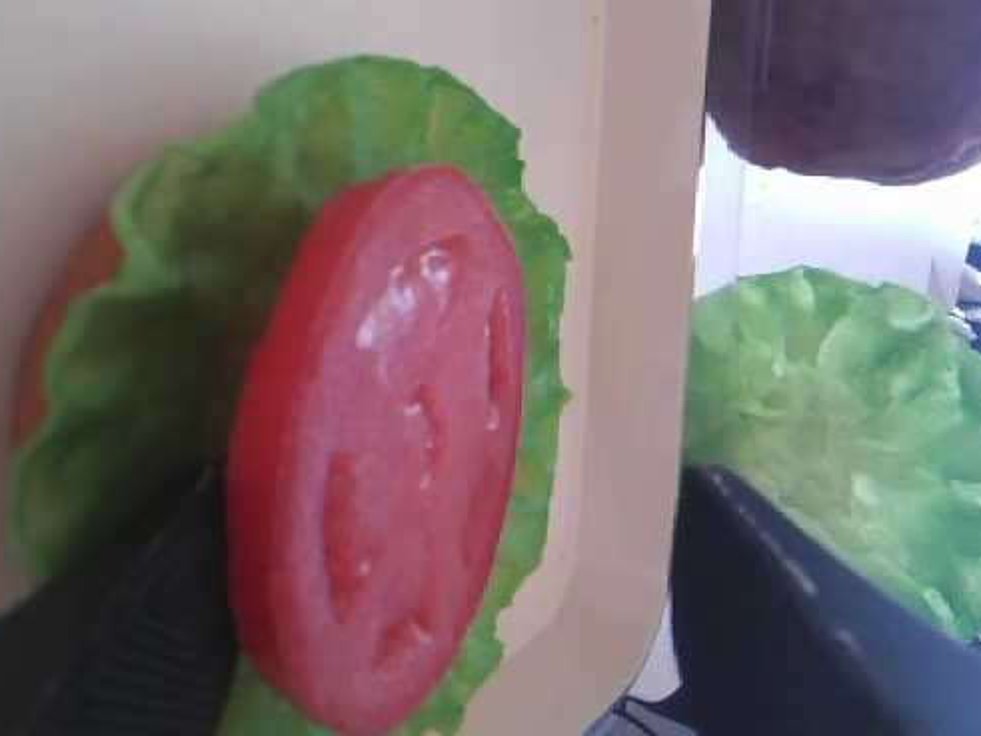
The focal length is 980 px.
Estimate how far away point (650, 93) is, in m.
0.245
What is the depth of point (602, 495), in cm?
26.8
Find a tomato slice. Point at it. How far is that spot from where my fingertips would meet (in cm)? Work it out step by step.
Where the fingertips would meet: pixel (461, 502), depth ≈ 12.1 cm
Tomato slice: pixel (374, 449), depth ≈ 11.5 cm
Ahead = object depth - fingertip depth = 11.5 - 12.1 = -0.6 cm
Right of the fingertips ≈ -1.0 cm
Down from the fingertips ≈ -0.8 cm
Straight-line distance = sqrt(ahead^2 + right^2 + down^2) = sqrt((-0.6)^2 + (-1.0)^2 + (-0.8)^2) = 1.4 cm
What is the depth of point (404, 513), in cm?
12.2
